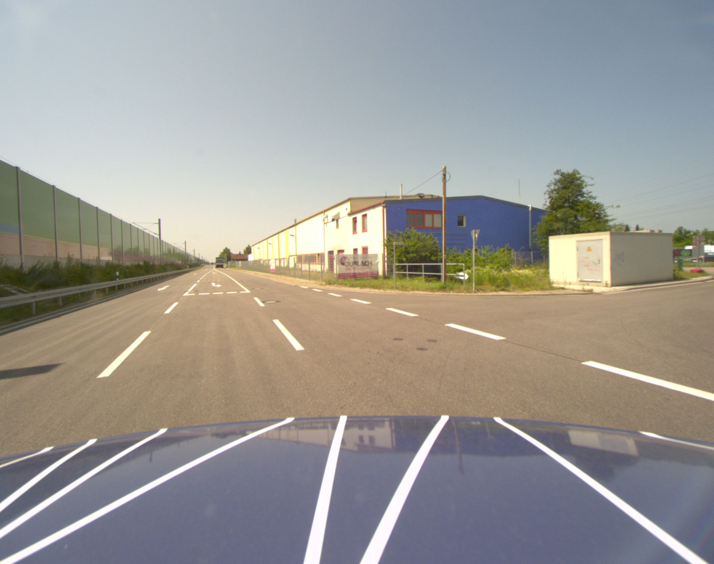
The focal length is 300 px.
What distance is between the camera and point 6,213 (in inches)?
537

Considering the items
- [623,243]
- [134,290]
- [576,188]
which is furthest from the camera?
[576,188]

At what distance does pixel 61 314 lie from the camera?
11075 millimetres

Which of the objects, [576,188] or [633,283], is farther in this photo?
[576,188]

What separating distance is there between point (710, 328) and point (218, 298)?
1697 centimetres

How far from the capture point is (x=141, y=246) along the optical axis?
39.7 m

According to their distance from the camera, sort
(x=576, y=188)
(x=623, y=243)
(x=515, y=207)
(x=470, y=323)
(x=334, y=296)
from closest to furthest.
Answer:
(x=470, y=323), (x=334, y=296), (x=623, y=243), (x=576, y=188), (x=515, y=207)

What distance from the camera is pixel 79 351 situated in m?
5.89

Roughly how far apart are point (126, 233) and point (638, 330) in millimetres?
42169

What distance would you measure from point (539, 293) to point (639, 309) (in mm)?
4611

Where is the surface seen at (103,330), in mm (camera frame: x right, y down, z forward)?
(-6868, 1290, 7859)

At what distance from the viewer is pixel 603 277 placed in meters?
16.4

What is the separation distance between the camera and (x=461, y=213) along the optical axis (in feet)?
93.0

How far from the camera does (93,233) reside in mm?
23816

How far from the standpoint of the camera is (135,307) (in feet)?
39.9

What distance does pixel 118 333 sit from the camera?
737 centimetres

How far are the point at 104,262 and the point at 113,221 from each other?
16.8ft

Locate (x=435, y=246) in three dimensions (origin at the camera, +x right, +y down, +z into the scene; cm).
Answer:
(634, -294, 2480)

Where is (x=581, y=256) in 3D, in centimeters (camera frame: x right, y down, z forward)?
(1237, -142, 1716)

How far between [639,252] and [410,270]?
514 inches

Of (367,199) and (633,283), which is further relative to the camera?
(367,199)

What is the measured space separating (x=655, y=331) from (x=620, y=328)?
2.28ft
